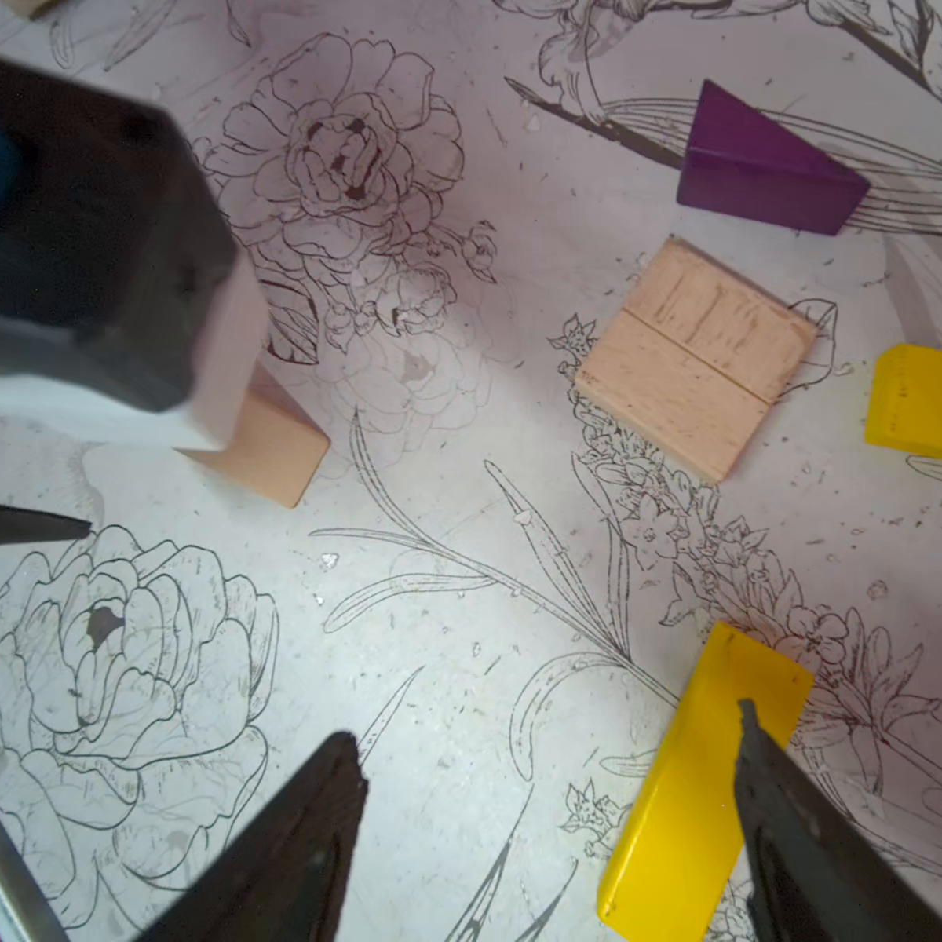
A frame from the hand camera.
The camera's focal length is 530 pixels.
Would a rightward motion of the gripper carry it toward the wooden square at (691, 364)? yes
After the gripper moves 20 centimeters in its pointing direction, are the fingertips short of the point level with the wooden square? no
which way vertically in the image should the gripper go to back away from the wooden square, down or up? down
